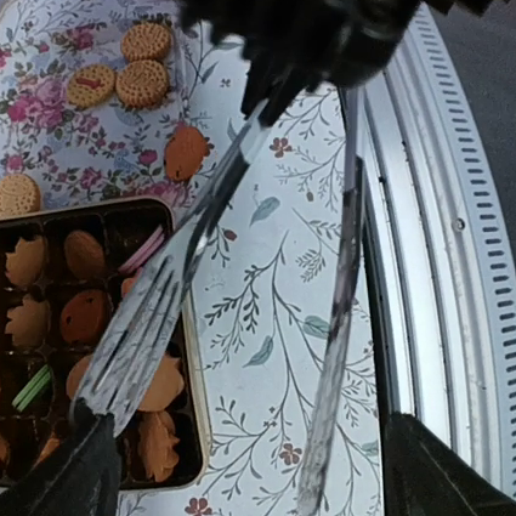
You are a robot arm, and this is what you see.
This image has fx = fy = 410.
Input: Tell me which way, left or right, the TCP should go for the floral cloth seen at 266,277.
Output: right
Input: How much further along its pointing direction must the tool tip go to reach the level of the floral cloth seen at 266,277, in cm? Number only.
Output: 19.3
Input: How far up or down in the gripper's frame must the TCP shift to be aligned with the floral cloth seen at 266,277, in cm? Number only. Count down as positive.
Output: 7.4
